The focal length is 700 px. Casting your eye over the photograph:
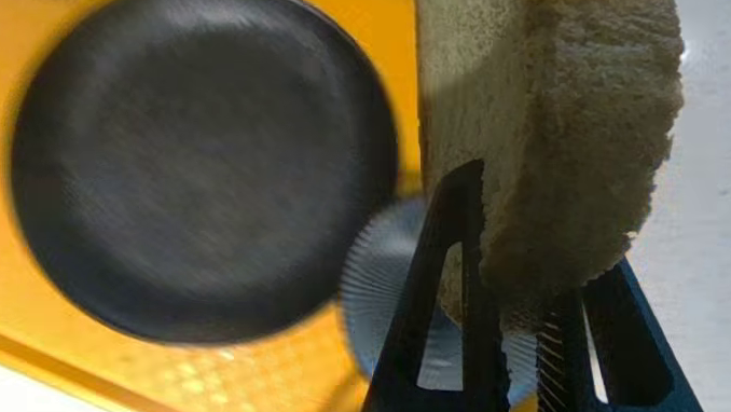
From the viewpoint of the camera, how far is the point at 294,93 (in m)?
0.37

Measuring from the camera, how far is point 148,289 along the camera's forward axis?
356mm

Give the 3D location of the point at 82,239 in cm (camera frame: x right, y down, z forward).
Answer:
(-13.8, 1.7, 35.8)

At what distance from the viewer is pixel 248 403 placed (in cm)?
36.4

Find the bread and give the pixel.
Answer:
[549,49]

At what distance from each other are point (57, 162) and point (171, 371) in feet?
0.39

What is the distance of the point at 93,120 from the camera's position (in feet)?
1.20

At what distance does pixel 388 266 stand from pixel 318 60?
12.3 cm

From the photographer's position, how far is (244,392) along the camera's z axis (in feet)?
1.20

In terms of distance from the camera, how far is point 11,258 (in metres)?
0.37

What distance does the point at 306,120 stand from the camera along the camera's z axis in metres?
0.37

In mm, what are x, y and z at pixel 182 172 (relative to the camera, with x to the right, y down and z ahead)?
(-91, -17, 363)

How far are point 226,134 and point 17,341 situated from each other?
14.6 centimetres

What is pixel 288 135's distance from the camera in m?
0.37

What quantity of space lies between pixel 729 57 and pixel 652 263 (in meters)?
0.14
